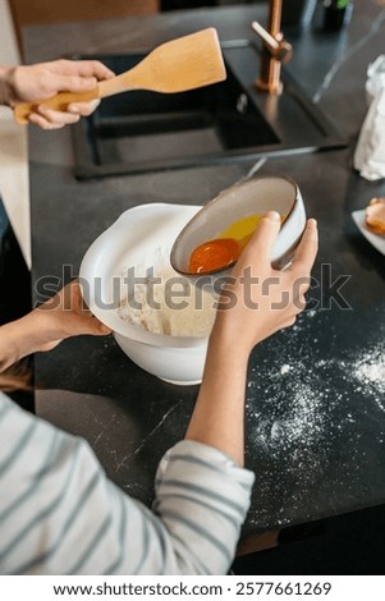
The white bowl at (109, 290) from the wooden spatula at (152, 73), distance, in centimetres? Format: JSON -> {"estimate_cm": 35.9}
Measure the width of the white bowl at (109, 290) from the image. Measure in centimetres. Format: JSON -> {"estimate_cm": 20.8}
Hey, how wide's the wooden spatula, in centimetres? Format: JSON -> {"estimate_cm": 5.2}
Which of these two is further from the camera: the wooden spatula, the white bowl at (109, 290)? Format: JSON -> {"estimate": "wooden spatula"}
